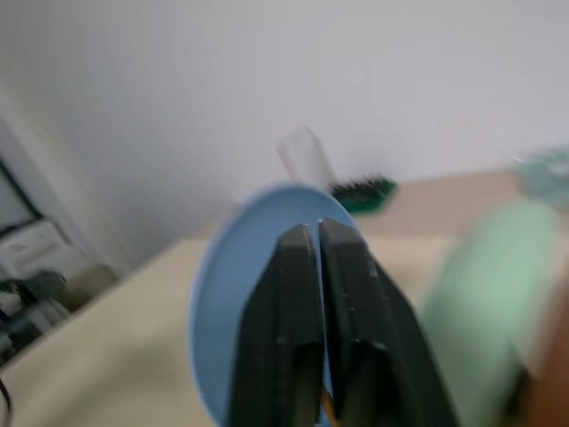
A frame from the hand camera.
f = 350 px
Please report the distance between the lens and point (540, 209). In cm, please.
16.6 cm

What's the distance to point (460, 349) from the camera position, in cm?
13.9 cm

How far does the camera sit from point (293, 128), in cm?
79.0 cm

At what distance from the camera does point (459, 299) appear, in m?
0.143 m

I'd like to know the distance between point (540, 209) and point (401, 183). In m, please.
0.563 m

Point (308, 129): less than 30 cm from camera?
no

